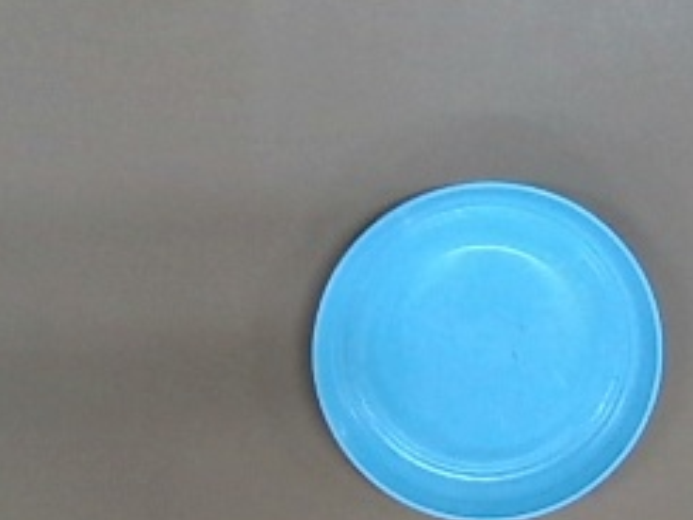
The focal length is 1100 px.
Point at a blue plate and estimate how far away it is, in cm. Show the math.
Position in the image: (490, 351)
Edge pixels: (312, 353), (663, 353)
Size in pixels = 663 - 312 = 351 px
Physical size ≈ 19.7 cm
Depth = focal length × physical size / size in pixels = 1100 × 19.7 / 351 = 61.7 cm
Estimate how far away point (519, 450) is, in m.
0.638
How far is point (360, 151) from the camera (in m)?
0.628
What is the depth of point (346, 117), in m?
0.626
